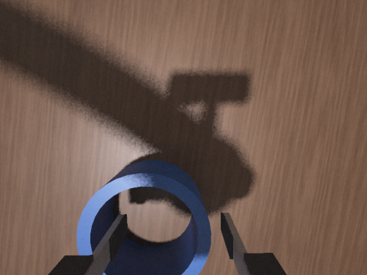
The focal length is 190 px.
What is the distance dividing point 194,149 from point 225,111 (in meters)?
0.046

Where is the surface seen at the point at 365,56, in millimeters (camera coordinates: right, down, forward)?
(172, -77, 181)

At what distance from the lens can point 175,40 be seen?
0.567ft

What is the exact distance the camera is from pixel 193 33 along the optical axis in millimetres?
173

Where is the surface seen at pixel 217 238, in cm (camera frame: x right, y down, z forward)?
(3.3, 9.9, 18.8)

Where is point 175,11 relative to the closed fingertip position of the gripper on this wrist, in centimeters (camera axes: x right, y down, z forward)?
(0.0, -17.6, 2.7)

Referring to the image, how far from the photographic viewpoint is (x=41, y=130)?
17.4cm

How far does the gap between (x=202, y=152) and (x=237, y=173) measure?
0.040m

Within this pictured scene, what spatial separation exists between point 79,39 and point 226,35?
132 millimetres

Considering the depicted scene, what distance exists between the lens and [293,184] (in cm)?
18.8

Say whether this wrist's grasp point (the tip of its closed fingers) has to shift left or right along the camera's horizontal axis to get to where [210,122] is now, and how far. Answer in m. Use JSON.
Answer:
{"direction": "right", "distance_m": 0.033}

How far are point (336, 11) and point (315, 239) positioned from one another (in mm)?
219

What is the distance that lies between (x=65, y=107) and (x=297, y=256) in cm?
26.7

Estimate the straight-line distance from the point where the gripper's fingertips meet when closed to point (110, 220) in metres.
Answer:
0.068

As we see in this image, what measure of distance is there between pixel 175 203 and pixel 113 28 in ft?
0.557

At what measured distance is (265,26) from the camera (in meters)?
0.175

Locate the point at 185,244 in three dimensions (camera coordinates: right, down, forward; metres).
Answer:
(0.002, 0.093, 0.166)

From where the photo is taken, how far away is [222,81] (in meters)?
0.177

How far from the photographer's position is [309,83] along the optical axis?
181 millimetres

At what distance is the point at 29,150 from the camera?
0.175 metres

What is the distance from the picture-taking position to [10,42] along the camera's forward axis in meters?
0.167

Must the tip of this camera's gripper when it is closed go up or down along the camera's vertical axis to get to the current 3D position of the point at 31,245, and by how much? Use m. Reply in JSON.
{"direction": "down", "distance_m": 0.039}
